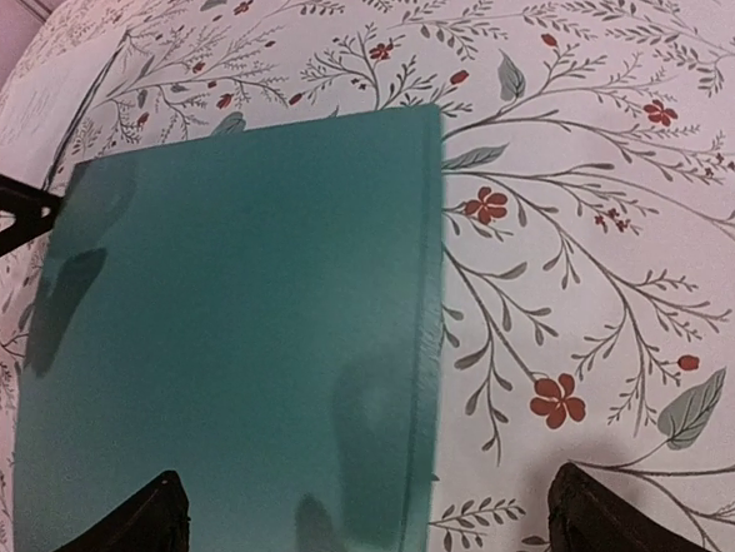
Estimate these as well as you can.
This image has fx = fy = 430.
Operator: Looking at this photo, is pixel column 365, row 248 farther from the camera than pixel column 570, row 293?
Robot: Yes
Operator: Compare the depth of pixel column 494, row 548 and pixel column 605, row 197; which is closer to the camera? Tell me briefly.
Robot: Pixel column 494, row 548 is closer.
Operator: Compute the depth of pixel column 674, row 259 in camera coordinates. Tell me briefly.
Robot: Somewhere near 5.0 inches.
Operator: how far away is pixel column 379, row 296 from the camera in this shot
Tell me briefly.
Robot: That's 6.2 inches.
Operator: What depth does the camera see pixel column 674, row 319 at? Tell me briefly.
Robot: Estimated at 4.7 inches.
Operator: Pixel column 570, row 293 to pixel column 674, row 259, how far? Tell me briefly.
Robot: Looks like 1.7 inches.
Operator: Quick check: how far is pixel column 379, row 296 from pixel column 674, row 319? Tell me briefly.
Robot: Roughly 4.3 inches.
